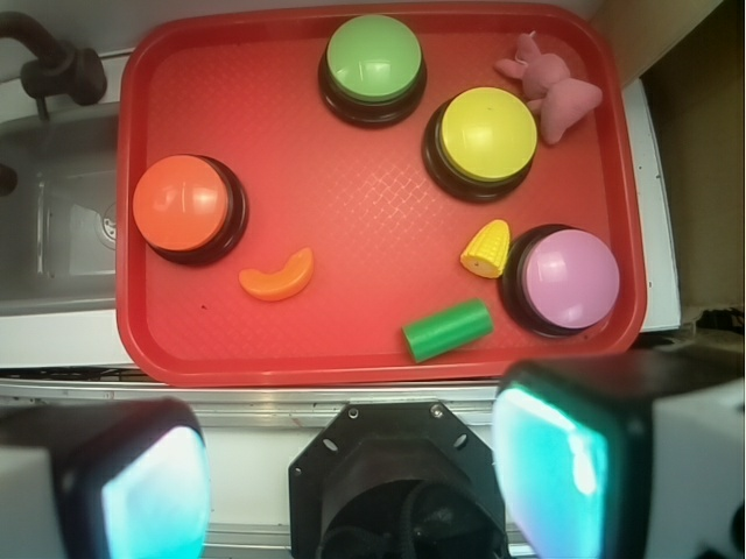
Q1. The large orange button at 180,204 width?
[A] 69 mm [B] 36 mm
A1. A

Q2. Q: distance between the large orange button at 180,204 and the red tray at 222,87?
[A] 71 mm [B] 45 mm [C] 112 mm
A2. C

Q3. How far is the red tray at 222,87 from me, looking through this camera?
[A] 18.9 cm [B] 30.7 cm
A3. B

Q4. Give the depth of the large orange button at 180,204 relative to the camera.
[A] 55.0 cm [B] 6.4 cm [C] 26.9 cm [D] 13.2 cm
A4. C

